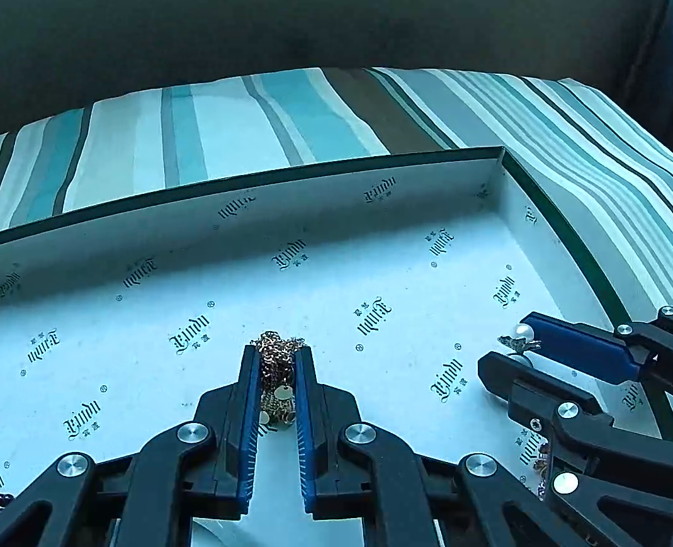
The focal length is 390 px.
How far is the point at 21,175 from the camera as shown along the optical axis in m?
0.223

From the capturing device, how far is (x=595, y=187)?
26.5 centimetres

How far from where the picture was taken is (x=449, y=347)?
0.164 m

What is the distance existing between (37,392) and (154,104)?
238 mm

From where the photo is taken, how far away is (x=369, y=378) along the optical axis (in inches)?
5.97

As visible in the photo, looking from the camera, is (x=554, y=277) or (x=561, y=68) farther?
(x=561, y=68)

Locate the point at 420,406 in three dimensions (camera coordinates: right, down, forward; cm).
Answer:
(3.5, 5.3, 14.7)

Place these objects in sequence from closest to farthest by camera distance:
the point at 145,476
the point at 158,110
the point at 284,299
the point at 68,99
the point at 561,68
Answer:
the point at 145,476, the point at 284,299, the point at 158,110, the point at 68,99, the point at 561,68

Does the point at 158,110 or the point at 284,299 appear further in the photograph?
the point at 158,110

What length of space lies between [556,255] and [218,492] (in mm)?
186

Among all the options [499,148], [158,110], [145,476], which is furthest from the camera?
[158,110]

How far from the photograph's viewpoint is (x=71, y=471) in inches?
2.21

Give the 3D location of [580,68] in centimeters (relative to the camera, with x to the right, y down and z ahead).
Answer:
(66.1, -51.3, 75.5)

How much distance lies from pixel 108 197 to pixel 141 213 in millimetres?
67

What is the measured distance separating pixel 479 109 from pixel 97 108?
356 mm

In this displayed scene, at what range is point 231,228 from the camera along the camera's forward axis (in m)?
0.176

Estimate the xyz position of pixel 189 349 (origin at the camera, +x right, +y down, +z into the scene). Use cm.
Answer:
(-6.0, 3.2, 14.9)

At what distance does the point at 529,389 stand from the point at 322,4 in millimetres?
580

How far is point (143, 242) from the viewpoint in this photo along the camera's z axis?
6.41 inches

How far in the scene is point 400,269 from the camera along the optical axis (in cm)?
18.5

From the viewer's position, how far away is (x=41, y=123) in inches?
10.31

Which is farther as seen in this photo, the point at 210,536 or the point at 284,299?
the point at 284,299
